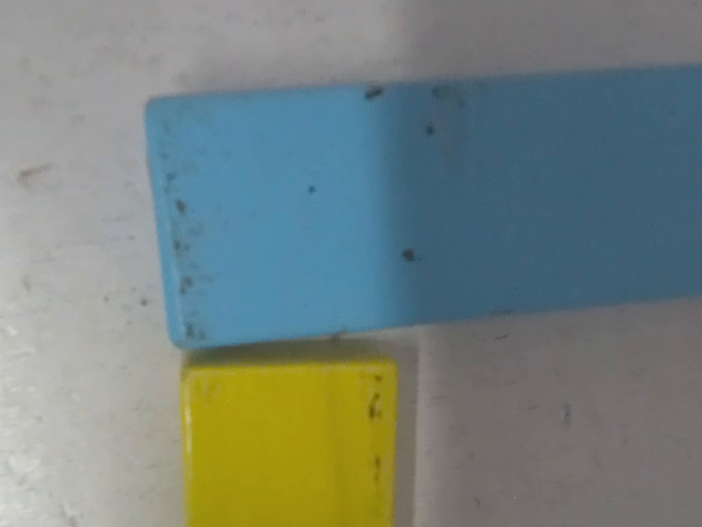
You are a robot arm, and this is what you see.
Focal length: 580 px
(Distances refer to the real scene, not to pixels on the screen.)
### What distance is there between the spot at pixel (495, 482) and the spot at pixel (38, 208)?
Around 8.0 centimeters.

### What distance is there between the spot at pixel (386, 270) and the spot at pixel (210, 104)?
Around 2.9 centimeters.

### What distance is there between the spot at pixel (682, 487) and the spot at pixel (186, 409)?
Around 8.5 centimeters.

### Camera-to-spot at pixel (495, 482) range?
I'd estimate 9.7 centimeters.

